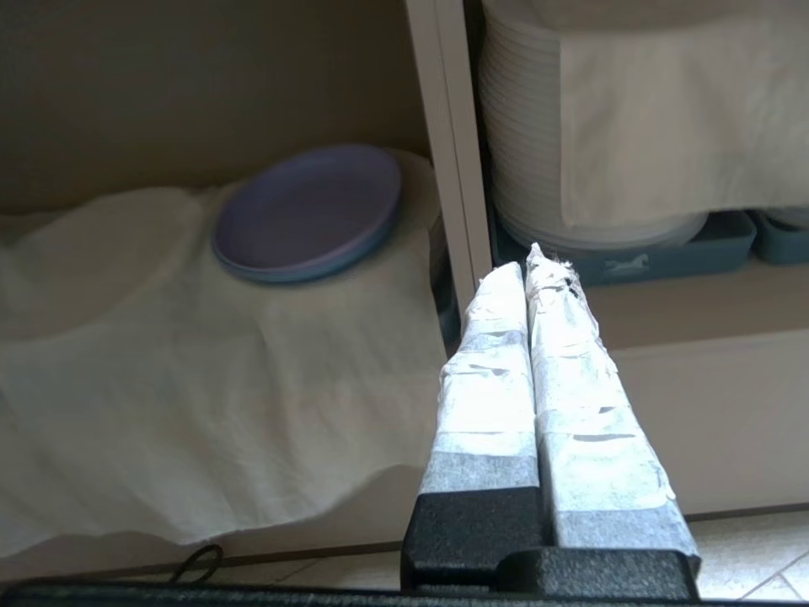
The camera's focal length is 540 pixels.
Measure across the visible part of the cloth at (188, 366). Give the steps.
Physical size ≈ 39.3 cm
Edges: (162, 188), (214, 535)
Size in the image = sqrt((214 - 162)^2 + (535 - 188)^2) = 351 px
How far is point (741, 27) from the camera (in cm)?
40.0
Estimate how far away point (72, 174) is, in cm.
69.9
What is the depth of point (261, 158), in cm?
69.3
